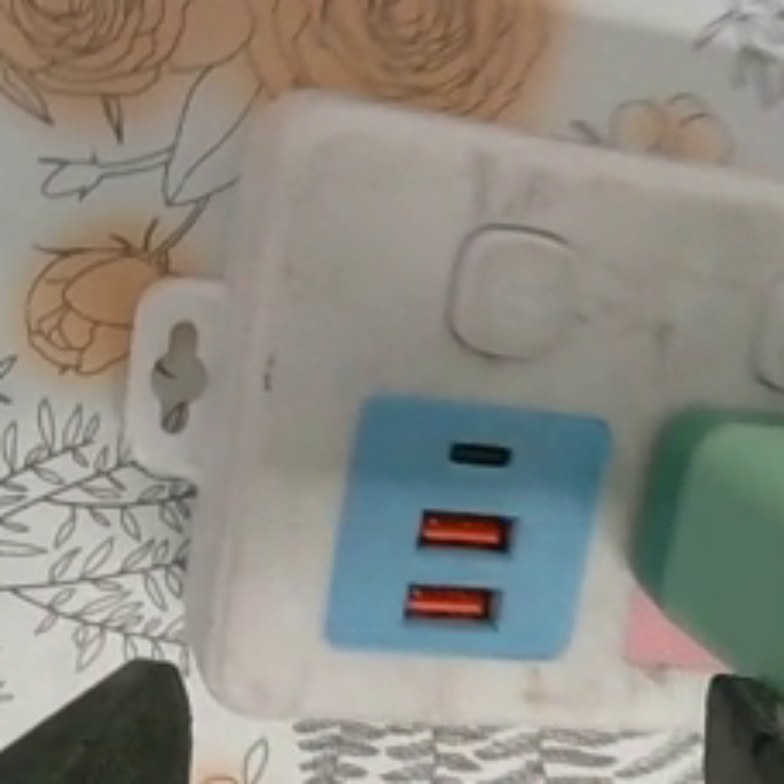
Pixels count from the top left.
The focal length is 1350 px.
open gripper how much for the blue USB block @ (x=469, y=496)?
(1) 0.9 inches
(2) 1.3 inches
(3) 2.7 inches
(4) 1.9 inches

2

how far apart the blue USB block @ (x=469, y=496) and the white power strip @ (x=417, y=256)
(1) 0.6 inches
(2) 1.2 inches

2

